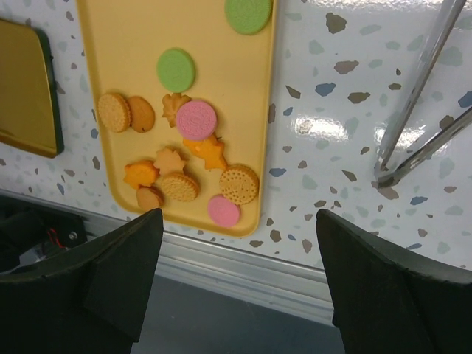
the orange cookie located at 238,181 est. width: 4.6 centimeters
